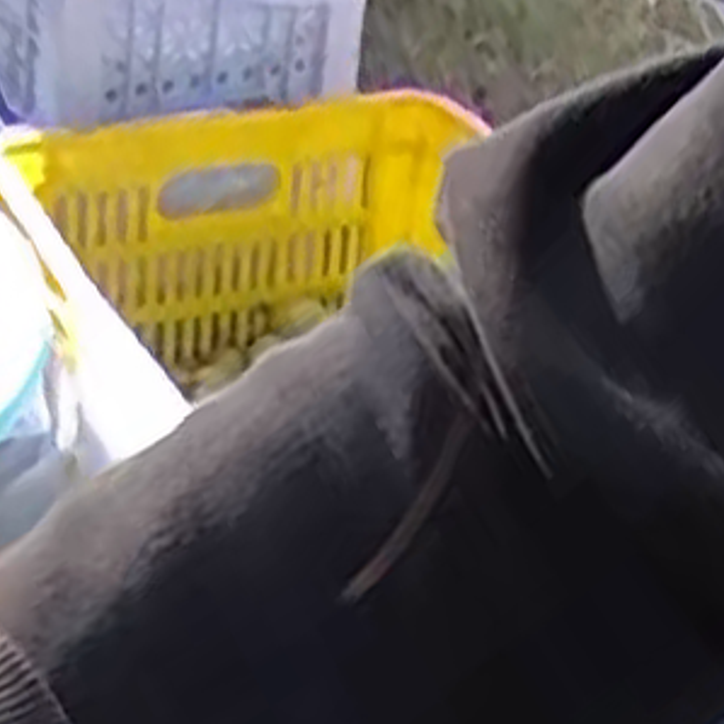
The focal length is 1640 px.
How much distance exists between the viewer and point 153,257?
1.189m

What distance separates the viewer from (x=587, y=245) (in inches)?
12.34

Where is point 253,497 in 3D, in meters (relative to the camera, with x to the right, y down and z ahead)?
(-0.021, 0.026, 0.309)

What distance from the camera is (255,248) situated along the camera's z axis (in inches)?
49.16

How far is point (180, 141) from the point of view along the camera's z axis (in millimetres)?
1221

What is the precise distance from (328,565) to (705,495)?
0.071 m

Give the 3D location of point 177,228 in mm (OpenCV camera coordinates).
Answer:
(-135, -98, 1202)

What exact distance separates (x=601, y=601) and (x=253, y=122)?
958mm

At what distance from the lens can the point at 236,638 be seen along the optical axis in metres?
0.303

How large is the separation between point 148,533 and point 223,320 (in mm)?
956

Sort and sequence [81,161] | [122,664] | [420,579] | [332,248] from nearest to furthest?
[122,664] → [420,579] → [81,161] → [332,248]

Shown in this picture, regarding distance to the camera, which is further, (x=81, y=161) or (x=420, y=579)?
(x=81, y=161)

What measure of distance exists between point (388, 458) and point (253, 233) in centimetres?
94.5

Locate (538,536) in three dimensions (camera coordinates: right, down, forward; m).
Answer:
(0.035, 0.035, 0.326)

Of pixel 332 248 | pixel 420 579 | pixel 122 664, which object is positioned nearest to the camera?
pixel 122 664

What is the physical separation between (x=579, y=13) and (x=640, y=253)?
1922 mm

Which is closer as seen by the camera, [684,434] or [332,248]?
[684,434]

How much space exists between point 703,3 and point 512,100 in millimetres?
903

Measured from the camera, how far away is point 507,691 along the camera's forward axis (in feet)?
1.080

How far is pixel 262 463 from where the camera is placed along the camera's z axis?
1.027 feet

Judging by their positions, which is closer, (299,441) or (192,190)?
(299,441)

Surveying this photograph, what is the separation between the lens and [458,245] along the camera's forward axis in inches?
12.60

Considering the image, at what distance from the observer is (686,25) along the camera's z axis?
8.606 ft
